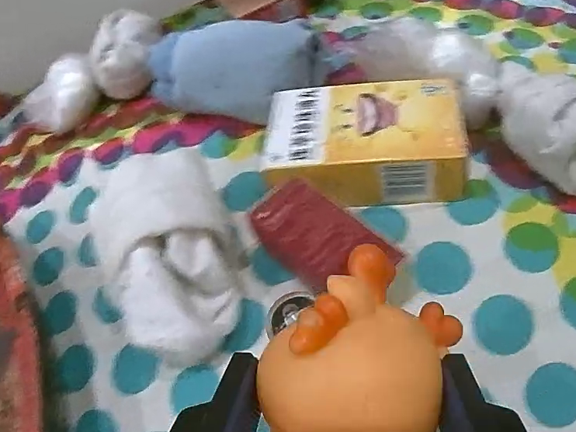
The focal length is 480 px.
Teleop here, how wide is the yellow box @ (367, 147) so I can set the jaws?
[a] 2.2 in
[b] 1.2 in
[a] 2.2 in
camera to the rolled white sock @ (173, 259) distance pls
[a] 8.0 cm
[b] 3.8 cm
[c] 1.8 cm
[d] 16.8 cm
[d] 16.8 cm
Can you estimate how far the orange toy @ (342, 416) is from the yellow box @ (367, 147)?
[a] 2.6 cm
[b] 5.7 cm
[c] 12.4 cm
[c] 12.4 cm
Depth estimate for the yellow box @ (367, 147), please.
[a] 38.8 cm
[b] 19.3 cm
[b] 19.3 cm
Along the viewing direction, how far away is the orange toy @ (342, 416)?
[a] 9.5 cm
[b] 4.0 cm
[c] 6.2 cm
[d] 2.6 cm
[a] 9.5 cm
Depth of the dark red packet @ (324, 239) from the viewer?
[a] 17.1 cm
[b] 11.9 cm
[a] 17.1 cm
